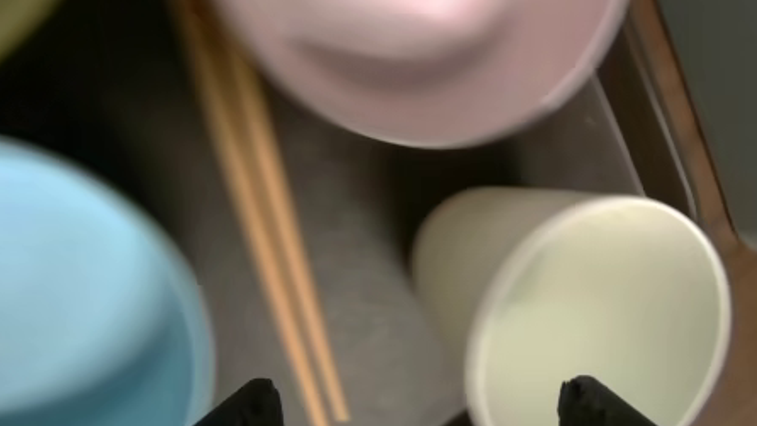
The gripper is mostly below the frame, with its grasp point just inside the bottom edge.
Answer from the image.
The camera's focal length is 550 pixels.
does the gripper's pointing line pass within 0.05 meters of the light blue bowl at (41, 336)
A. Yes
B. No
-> B. No
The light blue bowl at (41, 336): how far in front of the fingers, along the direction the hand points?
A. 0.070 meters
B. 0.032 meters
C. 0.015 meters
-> A. 0.070 meters
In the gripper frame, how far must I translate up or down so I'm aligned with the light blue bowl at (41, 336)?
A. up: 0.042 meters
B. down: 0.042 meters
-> B. down: 0.042 meters
